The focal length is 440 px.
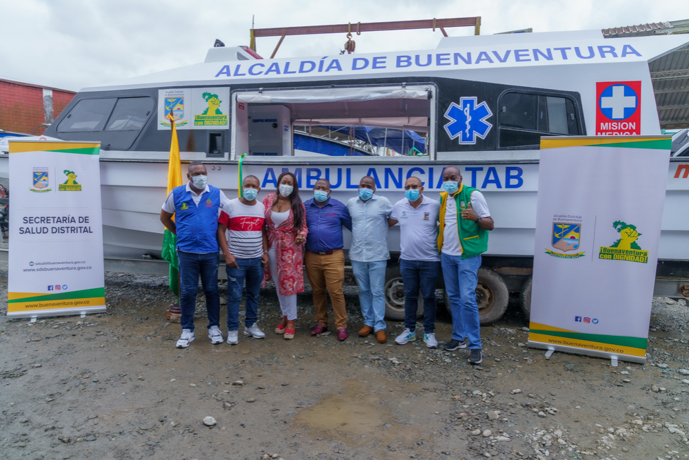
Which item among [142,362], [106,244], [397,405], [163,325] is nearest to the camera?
[397,405]

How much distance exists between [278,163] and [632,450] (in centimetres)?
374

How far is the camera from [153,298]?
5.59 metres

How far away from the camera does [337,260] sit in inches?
165

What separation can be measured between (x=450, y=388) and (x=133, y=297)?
4.16 metres

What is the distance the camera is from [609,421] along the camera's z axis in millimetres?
2902

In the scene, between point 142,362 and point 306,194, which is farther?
point 306,194

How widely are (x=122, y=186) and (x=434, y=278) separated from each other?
367cm

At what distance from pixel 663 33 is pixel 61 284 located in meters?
7.02

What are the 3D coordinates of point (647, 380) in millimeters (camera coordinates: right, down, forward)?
(2406, 1192, 3496)

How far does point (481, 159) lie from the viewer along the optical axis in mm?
4348

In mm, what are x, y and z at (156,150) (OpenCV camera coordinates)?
(-2117, -895, 4977)

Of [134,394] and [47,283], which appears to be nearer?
[134,394]

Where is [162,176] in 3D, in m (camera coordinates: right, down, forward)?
(-2.01, -0.60, 4.88)

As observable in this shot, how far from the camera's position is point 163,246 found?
15.0 feet

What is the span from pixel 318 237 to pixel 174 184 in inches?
67.5

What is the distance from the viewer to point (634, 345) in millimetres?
3729

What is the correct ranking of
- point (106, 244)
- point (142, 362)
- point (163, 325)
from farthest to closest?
1. point (106, 244)
2. point (163, 325)
3. point (142, 362)

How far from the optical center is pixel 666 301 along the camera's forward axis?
5.84 m

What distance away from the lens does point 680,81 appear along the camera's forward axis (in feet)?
15.6

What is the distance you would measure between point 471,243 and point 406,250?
59 cm

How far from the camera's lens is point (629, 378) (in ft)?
11.5

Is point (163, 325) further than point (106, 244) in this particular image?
No
